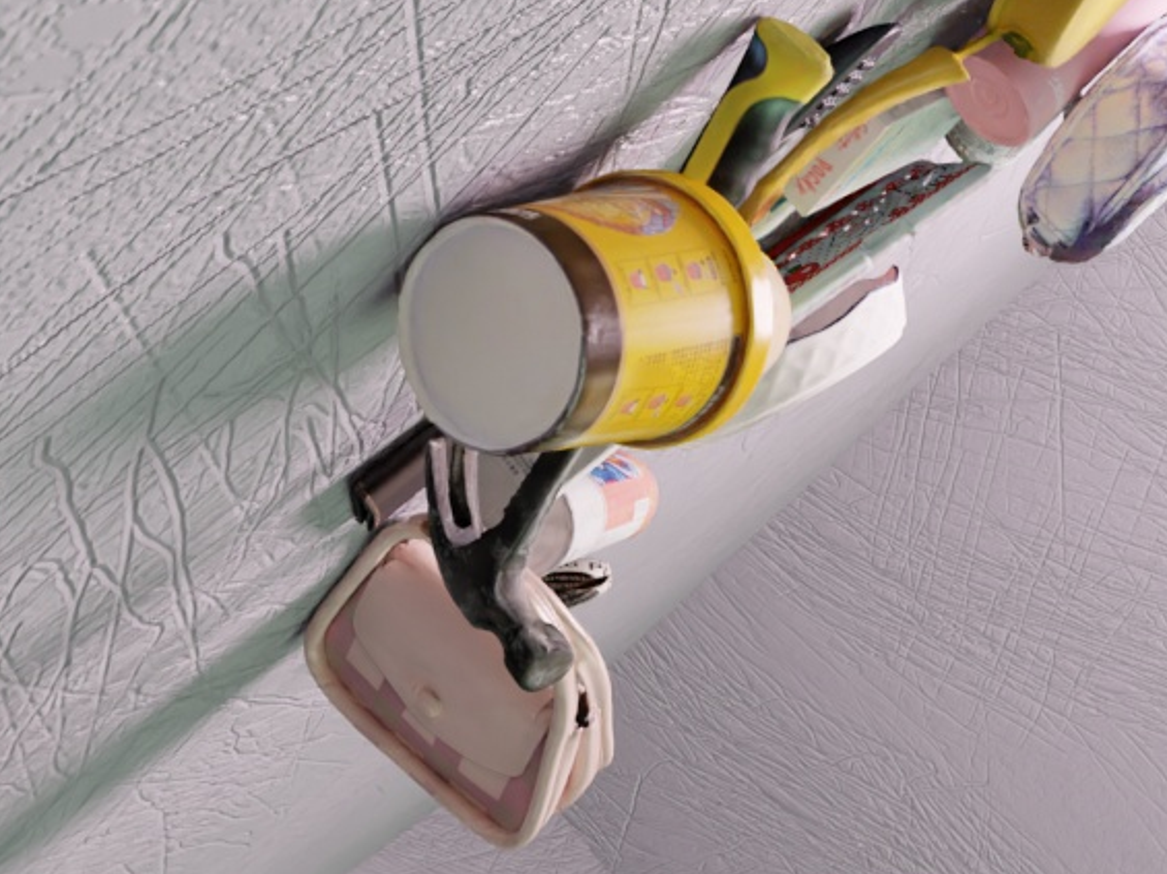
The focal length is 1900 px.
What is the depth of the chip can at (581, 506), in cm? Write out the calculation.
Edges: (482, 500), (658, 500)
True span parallel to the image plane ≈ 12.2 cm
Apparent span = 658 − 482 = 176 px
Distance from the camera = focal length × true span / apparent span = 1900 × 12.2 / 176 = 131.7 cm
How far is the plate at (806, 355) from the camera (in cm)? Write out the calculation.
Edges: (715, 433), (904, 298)
True span parallel to the image plane ≈ 15.8 cm
Apparent span = √((904 − 715)² + (433 − 298)²) = 232 px
Distance from the camera = focal length × true span / apparent span = 1900 × 15.8 / 232 = 129.4 cm
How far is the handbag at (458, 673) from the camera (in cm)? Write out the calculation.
Edges: (348, 567), (590, 784)
True span parallel to the image plane ≈ 19.3 cm
Apparent span = √((590 − 348)² + (784 − 567)²) = 325 px
Distance from the camera = focal length × true span / apparent span = 1900 × 19.3 / 325 = 112.8 cm
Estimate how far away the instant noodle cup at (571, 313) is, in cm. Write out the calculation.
Edges: (398, 313), (788, 313)
True span parallel to the image plane ≈ 15.7 cm
Apparent span = 788 − 398 = 390 px
Distance from the camera = focal length × true span / apparent span = 1900 × 15.7 / 390 = 76.5 cm
